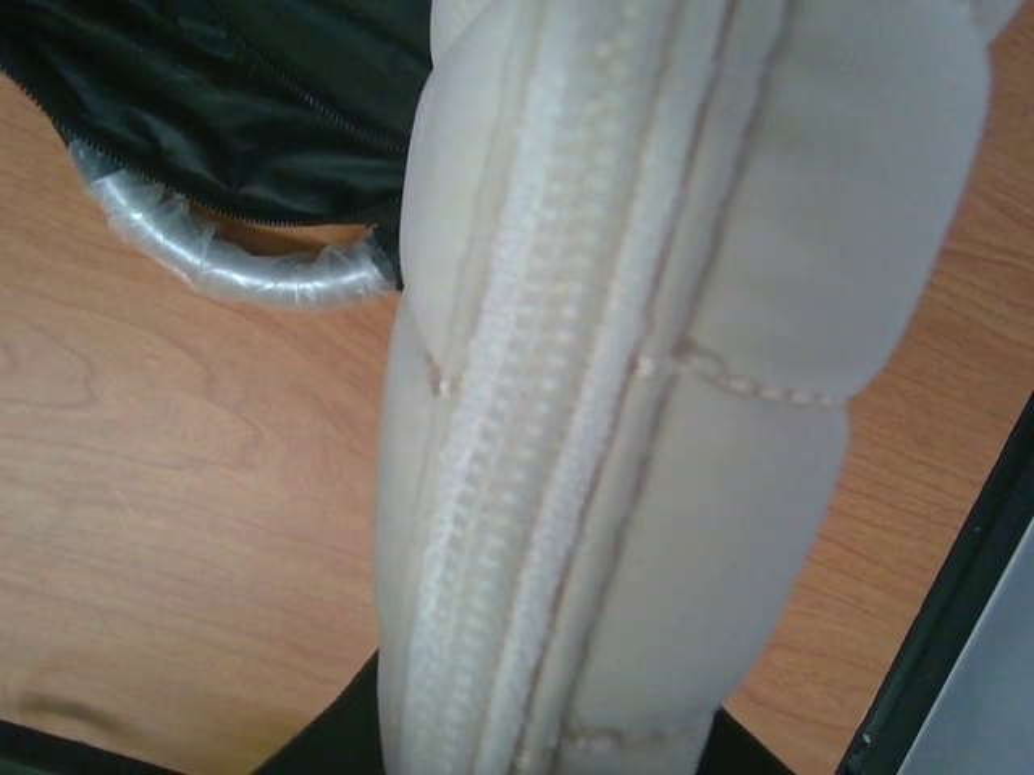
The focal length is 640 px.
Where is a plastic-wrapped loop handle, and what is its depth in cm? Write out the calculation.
Pixel: (149, 217)
Edge pixels: (101, 205), (381, 295)
Span in pixels = sqrt((381 - 101)^2 + (295 - 205)^2) = 294 px
Physical span: about 9.8 cm
Depth = focal length * physical span / span in pixels = 640 * 9.8 / 294 = 21.3 cm
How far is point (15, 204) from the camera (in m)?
0.219
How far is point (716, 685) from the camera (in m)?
0.063
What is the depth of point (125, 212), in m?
0.212
